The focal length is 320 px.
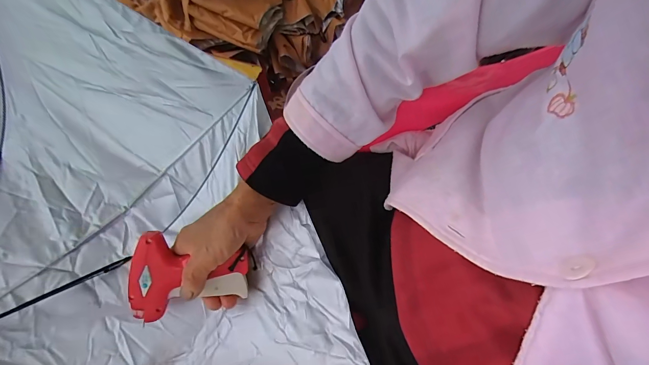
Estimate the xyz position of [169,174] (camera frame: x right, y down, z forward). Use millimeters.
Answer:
(-188, -10, 391)

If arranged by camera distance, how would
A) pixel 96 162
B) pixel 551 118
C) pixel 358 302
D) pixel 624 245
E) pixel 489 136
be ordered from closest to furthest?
pixel 624 245, pixel 551 118, pixel 489 136, pixel 358 302, pixel 96 162

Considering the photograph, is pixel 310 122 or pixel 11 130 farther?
pixel 11 130

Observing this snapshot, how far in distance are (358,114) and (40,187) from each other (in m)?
0.39

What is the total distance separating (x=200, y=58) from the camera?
0.36 metres

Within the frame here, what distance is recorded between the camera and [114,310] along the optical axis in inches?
14.69

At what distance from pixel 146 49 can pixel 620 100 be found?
16.04 inches

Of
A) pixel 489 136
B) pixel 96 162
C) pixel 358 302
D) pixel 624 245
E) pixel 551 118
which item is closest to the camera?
pixel 624 245

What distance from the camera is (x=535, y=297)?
0.18 m

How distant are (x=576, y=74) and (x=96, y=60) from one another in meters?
0.44

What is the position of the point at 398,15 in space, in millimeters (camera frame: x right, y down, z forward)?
(60, -134, 258)

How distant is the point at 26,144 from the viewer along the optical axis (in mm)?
380

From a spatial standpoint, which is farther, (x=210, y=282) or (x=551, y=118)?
(x=210, y=282)

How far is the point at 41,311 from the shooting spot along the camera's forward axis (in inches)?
13.94

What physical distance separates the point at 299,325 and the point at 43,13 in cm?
43.5

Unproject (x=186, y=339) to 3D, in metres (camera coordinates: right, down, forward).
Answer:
(-0.162, 0.185, 0.378)

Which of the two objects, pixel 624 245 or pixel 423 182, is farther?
pixel 423 182

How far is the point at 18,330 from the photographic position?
1.129ft

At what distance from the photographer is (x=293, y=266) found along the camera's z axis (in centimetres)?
37.2

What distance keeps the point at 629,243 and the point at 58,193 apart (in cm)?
51.6

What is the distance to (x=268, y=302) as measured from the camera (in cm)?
37.3

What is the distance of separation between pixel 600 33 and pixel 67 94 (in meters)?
0.48

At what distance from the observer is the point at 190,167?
1.287 feet
